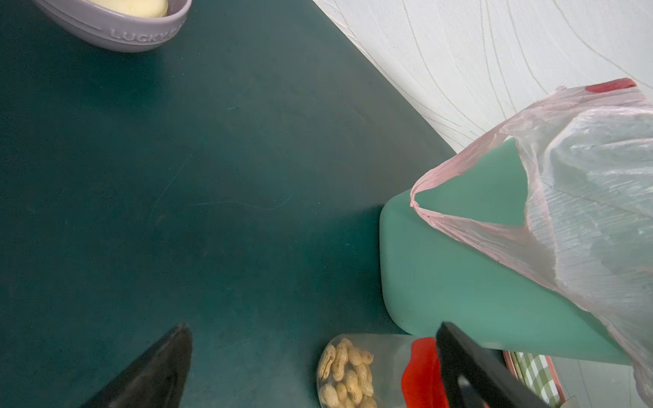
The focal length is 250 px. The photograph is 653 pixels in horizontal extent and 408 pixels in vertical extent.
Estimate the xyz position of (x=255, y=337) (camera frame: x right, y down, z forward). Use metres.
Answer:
(-0.061, 0.105, 0.214)

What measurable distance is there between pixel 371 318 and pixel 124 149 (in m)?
0.294

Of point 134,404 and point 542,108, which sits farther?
point 542,108

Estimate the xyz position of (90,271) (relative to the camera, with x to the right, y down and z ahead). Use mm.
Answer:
(-153, 41, 157)

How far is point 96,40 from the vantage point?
0.169 m

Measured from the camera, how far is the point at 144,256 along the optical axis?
0.583 feet

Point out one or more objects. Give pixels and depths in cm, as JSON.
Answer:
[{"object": "red-lidded jar", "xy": [423, 381], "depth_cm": 16.2}]

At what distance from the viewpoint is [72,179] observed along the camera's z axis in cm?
16.3

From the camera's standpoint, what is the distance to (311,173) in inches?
12.36

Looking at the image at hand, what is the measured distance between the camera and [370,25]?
48.5 centimetres

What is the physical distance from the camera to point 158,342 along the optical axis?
8.0 cm

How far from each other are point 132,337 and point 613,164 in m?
0.333

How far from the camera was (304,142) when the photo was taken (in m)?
0.322

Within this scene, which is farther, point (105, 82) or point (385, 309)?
point (385, 309)

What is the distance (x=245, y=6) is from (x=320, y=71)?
0.129 meters

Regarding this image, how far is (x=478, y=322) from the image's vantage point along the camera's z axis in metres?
0.250

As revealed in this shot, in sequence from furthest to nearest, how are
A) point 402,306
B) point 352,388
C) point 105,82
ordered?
point 402,306, point 352,388, point 105,82

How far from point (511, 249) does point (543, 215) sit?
0.113 ft
